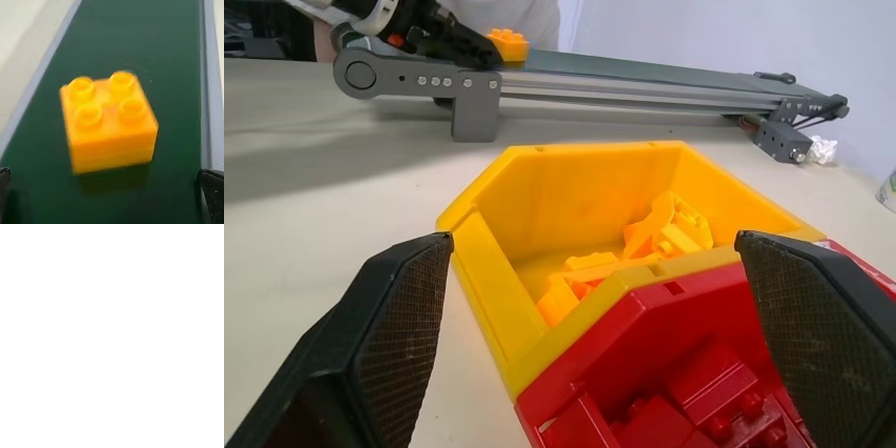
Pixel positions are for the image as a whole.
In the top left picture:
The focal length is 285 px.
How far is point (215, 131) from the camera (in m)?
0.132
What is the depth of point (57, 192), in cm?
10.6
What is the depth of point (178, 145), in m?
0.112
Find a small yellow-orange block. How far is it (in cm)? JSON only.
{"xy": [109, 122], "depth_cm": 9.9}
